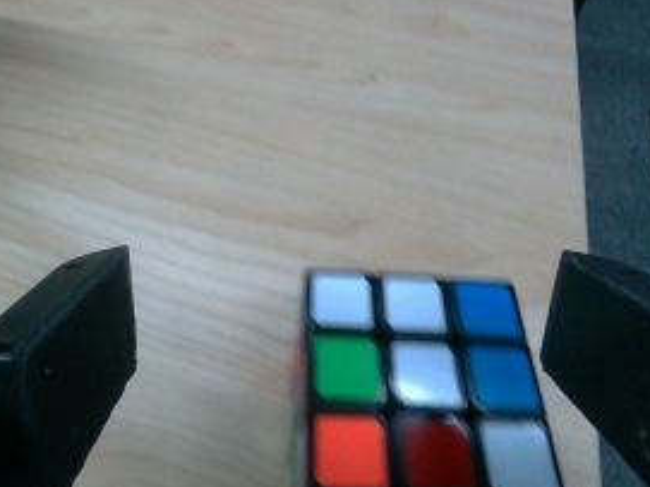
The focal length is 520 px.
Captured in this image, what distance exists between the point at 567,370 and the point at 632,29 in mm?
1856

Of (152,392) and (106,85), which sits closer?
(152,392)

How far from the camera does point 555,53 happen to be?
12.30 inches

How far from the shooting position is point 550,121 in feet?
0.905

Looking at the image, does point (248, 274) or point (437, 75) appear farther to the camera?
point (437, 75)

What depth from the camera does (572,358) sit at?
9.5cm

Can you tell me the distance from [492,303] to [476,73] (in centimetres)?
19.4

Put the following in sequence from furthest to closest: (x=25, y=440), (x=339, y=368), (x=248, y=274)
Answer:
(x=248, y=274) → (x=339, y=368) → (x=25, y=440)

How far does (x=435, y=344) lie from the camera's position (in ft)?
0.422

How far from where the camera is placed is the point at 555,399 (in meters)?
0.185

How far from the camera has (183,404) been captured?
0.548 feet

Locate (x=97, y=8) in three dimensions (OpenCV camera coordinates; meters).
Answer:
(-0.131, -0.135, 0.291)

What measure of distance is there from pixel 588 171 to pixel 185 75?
116.8 centimetres

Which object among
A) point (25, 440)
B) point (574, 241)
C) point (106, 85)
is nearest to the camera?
point (25, 440)

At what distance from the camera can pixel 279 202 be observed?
22.2 cm

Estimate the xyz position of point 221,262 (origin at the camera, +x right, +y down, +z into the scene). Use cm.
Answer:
(-4.0, 0.8, 20.1)

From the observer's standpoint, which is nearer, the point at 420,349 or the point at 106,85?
the point at 420,349

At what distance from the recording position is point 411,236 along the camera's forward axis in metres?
0.220

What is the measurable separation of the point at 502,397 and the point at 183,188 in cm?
15.3

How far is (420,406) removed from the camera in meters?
0.119

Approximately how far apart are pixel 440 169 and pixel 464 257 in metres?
0.049

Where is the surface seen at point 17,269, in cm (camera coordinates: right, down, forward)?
(-11.6, 1.0, 18.8)

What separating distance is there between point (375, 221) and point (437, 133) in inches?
2.66
